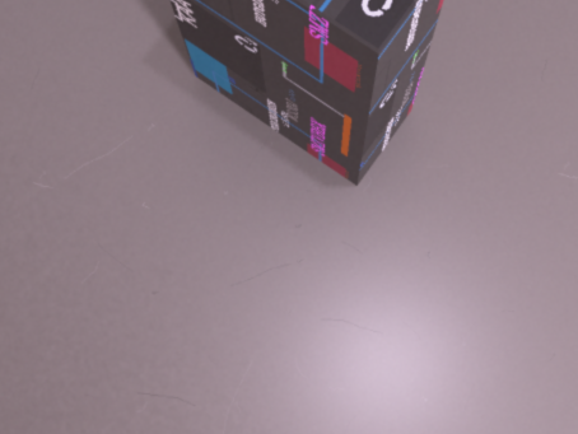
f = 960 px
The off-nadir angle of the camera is 13 degrees.
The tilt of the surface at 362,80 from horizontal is 90 degrees.
